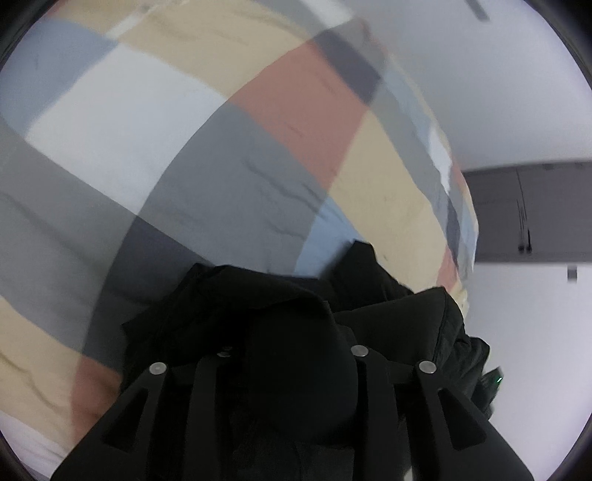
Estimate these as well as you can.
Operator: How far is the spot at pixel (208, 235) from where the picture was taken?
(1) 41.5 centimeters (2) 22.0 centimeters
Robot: (2) 22.0 centimeters
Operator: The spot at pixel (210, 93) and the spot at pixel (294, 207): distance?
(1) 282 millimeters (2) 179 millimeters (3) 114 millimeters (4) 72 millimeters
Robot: (2) 179 millimeters
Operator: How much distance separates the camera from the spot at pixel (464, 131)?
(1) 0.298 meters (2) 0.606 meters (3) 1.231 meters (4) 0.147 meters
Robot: (3) 1.231 meters
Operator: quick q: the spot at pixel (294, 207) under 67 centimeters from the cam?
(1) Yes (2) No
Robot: (1) Yes
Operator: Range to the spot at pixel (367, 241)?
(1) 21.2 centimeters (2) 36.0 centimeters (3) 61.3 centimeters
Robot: (2) 36.0 centimeters
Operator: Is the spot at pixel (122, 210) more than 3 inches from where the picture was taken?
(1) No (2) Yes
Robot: (2) Yes
